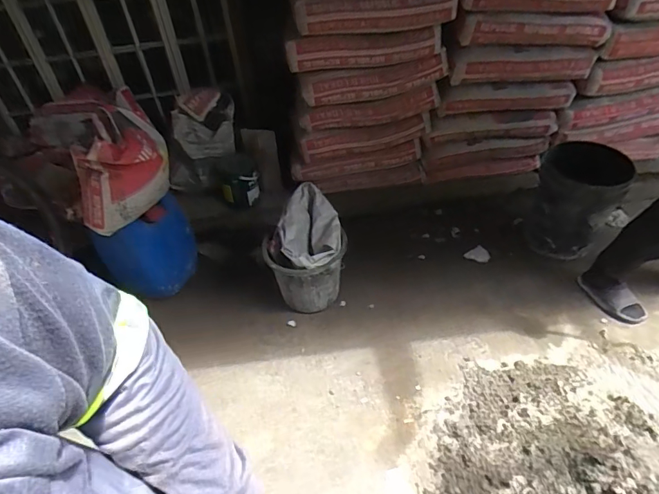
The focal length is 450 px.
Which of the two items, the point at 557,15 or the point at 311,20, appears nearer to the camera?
the point at 311,20

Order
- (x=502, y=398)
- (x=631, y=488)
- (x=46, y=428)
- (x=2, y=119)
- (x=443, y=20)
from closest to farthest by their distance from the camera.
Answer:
1. (x=46, y=428)
2. (x=631, y=488)
3. (x=502, y=398)
4. (x=443, y=20)
5. (x=2, y=119)

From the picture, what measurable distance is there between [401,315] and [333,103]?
0.86 meters

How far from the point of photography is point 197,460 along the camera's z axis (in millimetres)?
402

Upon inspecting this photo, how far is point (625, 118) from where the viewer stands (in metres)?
2.02

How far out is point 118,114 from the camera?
138.7 centimetres

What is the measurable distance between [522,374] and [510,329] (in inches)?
8.30

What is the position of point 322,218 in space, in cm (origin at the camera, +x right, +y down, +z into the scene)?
(-2.6, -10.3, 161.1)

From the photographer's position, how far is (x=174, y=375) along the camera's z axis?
40.7 cm

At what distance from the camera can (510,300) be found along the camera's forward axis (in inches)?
69.30

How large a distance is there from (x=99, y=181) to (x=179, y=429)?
114.2 centimetres

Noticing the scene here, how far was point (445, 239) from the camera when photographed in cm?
198.0

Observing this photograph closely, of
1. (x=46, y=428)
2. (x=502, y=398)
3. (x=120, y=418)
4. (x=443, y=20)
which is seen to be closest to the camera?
(x=46, y=428)

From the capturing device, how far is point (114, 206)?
4.699ft

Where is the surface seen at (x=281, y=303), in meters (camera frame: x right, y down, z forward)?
(-0.189, 0.220, 1.738)

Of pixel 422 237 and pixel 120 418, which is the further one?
pixel 422 237

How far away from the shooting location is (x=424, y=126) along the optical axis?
1869 mm

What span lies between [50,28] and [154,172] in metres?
0.86

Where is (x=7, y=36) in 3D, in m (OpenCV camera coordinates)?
(-1.297, -0.845, 1.734)

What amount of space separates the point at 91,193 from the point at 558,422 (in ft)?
4.92

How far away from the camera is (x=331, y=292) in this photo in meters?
1.70

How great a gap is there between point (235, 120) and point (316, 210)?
0.61 m

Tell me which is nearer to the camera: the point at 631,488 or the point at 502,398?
the point at 631,488
